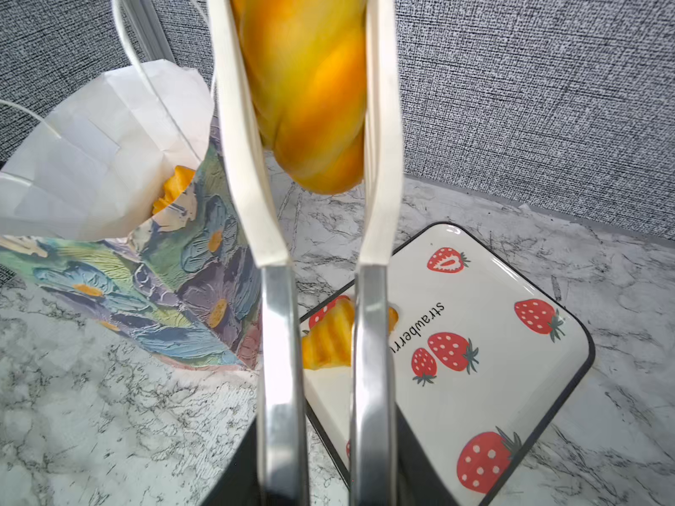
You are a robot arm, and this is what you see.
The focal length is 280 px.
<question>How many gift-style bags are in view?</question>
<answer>There is one bag in view.</answer>
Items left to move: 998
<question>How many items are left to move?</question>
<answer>There are 998 items left to move.</answer>
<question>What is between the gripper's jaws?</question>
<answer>A yellow-orange twisted bread-like item</answer>
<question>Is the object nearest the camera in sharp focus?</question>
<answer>No, the object nearest the camera looks blurry.</answer>
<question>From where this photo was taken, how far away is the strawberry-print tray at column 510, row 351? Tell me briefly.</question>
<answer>384 millimetres.</answer>
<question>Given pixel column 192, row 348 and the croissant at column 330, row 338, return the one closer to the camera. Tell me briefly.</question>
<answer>Pixel column 192, row 348, it seems.</answer>
